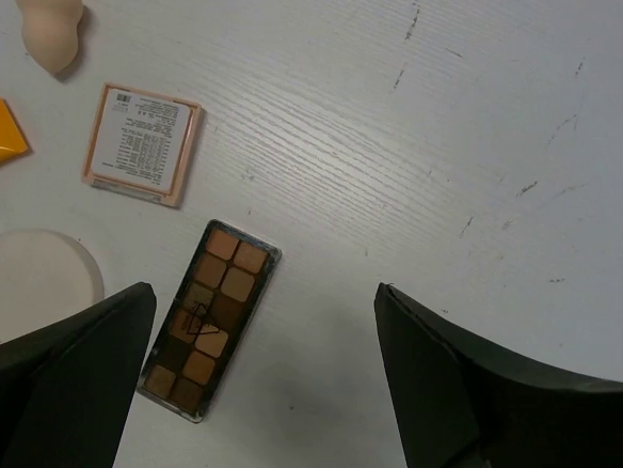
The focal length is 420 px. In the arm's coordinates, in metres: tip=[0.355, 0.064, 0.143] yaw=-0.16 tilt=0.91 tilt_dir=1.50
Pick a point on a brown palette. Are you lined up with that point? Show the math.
Brown palette: pixel (210, 317)
Going straight down, the gripper lands at: (294, 277)
Error right in the image ~ -0.055 m
Error up in the image ~ -0.028 m
Image right, in the arm's axes = (cos(yaw), sin(yaw)) = (cos(-0.16), sin(-0.16)) = (0.987, -0.159)
Image up, in the arm's axes = (-sin(yaw), cos(yaw)) = (0.159, 0.987)
Move = error right * image right + error up * image up = -0.055 * (0.987, -0.159) + (-0.028) * (0.159, 0.987) = (-0.059, -0.019) m
Goal = tip + move = (0.355, 0.064) + (-0.059, -0.019) = (0.296, 0.045) m
Distance to move = sqrt((-0.059)**2 + (-0.019)**2) = 0.062 m
Lined up (within 0.02 m)? 0.062 >= 0.02, so no
